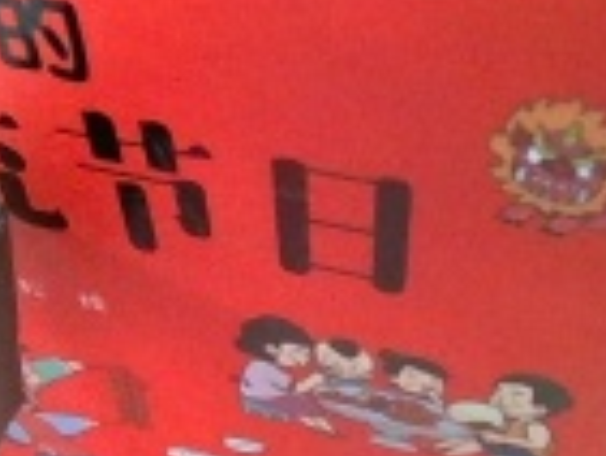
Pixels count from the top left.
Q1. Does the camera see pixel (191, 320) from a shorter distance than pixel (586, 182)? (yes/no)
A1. no

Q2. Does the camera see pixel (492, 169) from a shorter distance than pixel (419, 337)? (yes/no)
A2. yes

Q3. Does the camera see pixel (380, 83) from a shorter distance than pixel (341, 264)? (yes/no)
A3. yes

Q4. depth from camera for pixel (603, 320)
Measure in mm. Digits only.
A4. 97

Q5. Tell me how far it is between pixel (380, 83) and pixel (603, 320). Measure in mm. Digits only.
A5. 38

